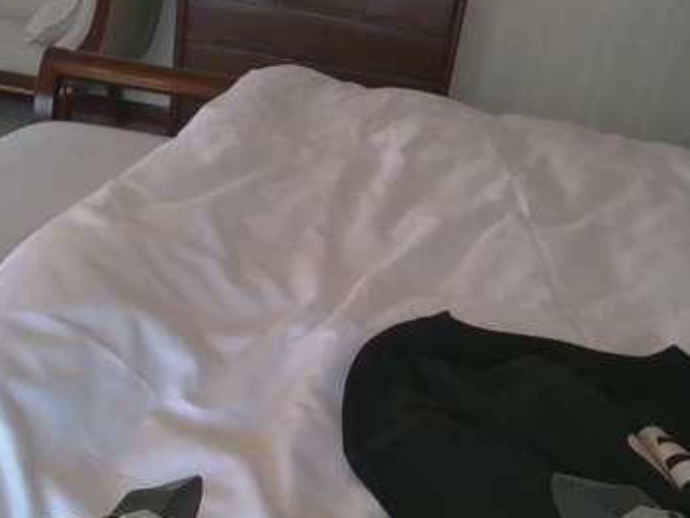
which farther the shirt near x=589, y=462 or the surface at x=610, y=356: surface at x=610, y=356
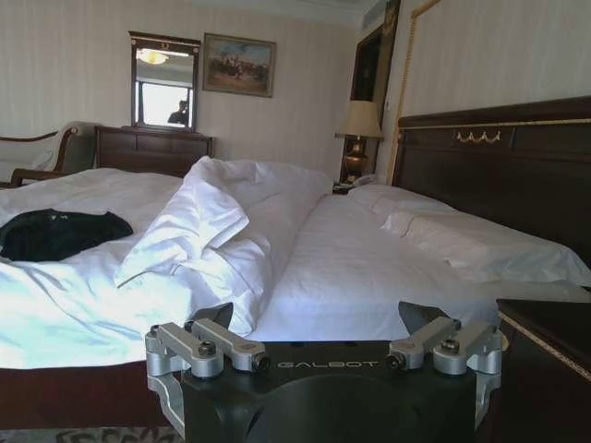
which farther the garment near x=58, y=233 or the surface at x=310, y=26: surface at x=310, y=26
